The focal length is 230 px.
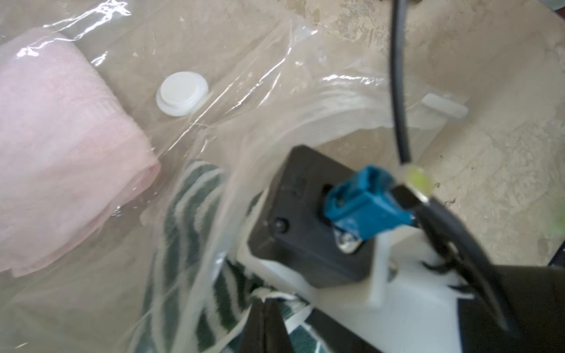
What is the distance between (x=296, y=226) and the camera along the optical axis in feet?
0.233

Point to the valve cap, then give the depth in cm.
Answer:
(180, 94), 26.2 cm

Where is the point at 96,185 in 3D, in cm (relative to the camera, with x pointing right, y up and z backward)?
(-18.5, -0.8, -21.9)

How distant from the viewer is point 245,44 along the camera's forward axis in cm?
28.8

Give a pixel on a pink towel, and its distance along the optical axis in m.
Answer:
(36,147), 0.215 m

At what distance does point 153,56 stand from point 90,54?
0.240 ft

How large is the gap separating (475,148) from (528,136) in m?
0.075

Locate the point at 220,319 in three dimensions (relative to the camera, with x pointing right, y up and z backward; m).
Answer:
(-0.039, -0.082, -0.140)

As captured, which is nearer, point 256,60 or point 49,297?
point 49,297

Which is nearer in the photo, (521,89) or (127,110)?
(127,110)

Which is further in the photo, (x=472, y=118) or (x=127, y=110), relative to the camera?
(x=472, y=118)

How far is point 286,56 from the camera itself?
11.42 inches

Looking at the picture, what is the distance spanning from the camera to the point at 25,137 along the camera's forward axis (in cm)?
21.6

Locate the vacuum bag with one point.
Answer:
[260,58]

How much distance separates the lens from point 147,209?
22.6 cm

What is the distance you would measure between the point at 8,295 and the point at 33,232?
0.180 feet

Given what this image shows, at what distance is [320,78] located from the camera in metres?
0.288

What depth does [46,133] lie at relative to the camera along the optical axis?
219mm

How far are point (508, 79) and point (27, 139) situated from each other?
22.04 inches

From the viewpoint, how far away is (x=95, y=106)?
0.783 feet
